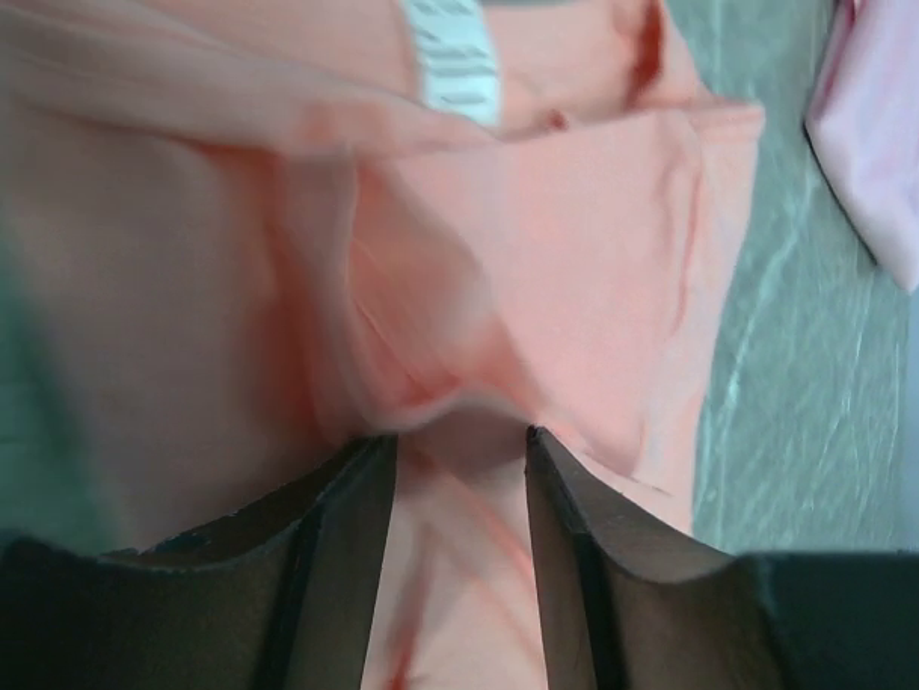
Operator: From the camera's view, to reach the salmon cloth at (282, 260), which way must the white label travel horizontally?
Robot: left
Operator: Would the fingertips end up beyond the white label if the gripper moved forward exactly 1.9 in?
Robot: No.
Operator: After the gripper moves 1 in in its pointing direction, are the fingertips short of the point level with the salmon cloth at (282, 260)?
Robot: No.
